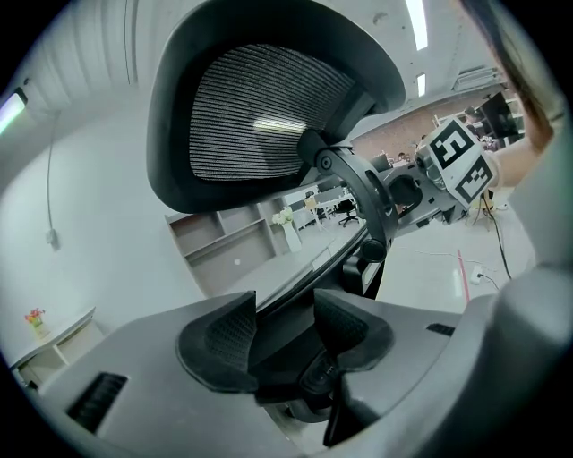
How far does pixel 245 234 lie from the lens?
39.69 inches

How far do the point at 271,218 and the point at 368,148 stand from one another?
5.271 metres

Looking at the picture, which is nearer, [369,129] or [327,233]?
[327,233]

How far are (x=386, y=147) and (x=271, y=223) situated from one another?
5270 millimetres

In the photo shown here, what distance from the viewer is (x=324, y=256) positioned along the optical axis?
93.9 cm

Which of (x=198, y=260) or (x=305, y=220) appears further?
(x=305, y=220)

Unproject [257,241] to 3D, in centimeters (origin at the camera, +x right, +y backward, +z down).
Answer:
(-23.1, -105.6, 11.5)

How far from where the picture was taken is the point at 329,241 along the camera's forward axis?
987 mm

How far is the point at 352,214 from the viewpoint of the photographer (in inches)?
130.14

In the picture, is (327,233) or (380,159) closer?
(380,159)

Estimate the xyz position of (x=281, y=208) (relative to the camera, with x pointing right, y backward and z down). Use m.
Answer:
(-0.044, -1.204, -0.169)

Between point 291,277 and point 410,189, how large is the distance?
2.184 ft

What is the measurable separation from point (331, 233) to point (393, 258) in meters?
1.703

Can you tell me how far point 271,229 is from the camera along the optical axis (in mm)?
1067

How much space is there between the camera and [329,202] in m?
3.110

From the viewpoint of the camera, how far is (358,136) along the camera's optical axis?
424.1cm

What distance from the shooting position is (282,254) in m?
1.091
